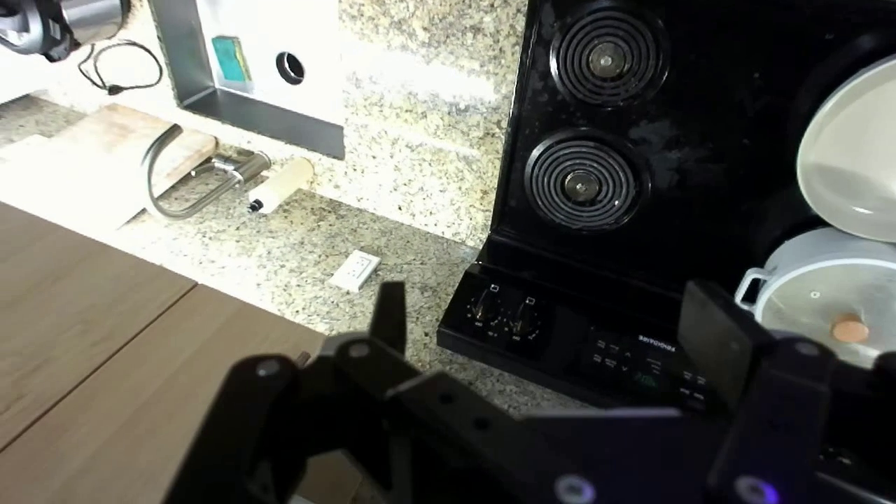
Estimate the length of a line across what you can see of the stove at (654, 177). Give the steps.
Physical span ≈ 55.9 cm
Opposite edges: (506, 136), (820, 223)
Apparent span = sqrt((820 - 506)^2 + (223 - 136)^2) = 326 px
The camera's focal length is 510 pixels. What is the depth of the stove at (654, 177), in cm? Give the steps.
Distance from the camera = focal length * physical span / apparent span = 510 * 55.9 / 326 = 87.5 cm
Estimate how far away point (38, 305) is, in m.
0.62
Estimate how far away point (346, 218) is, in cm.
122.6
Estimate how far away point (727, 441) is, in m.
0.08
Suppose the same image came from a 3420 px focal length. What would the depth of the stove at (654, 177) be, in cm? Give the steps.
Distance from the camera = focal length * physical span / apparent span = 3420 * 55.9 / 326 = 586.4 cm
